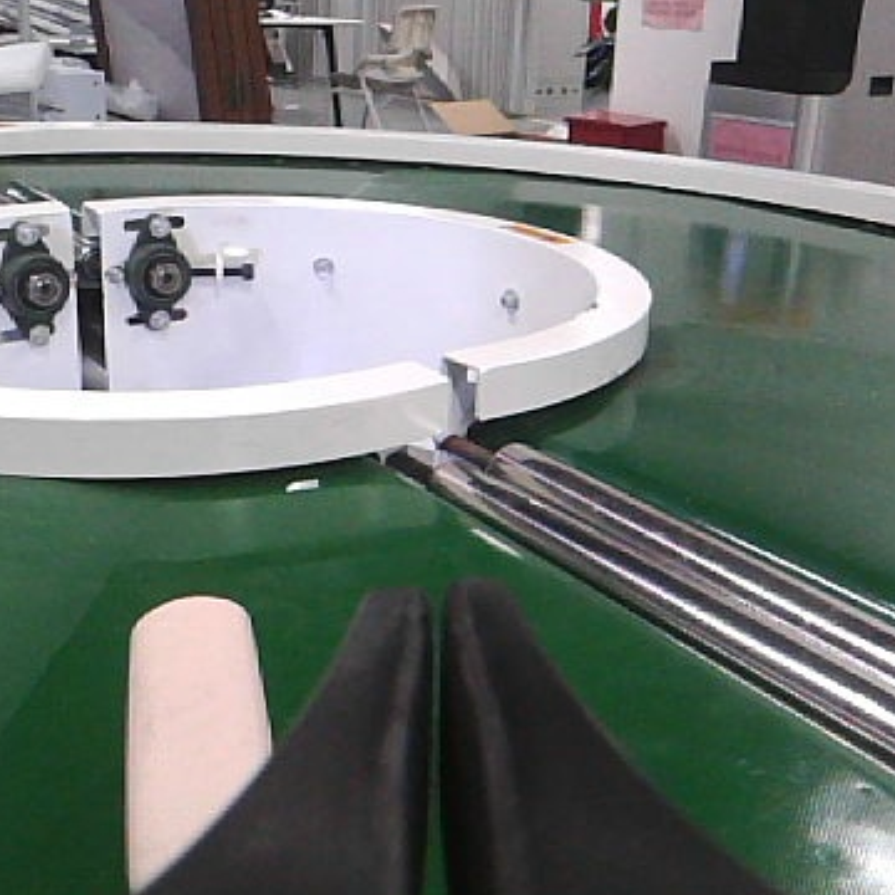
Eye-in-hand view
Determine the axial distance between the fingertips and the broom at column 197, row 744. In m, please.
About 0.169 metres

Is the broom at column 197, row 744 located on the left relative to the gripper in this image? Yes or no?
Yes

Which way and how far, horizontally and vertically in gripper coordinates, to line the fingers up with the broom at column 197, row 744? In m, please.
0.060 metres to the left / 0.142 metres down

